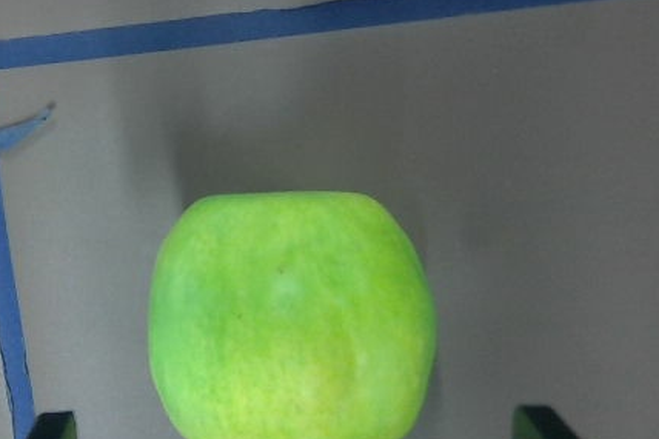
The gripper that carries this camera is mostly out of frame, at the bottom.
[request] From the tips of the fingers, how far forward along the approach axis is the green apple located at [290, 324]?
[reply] 0.016 meters
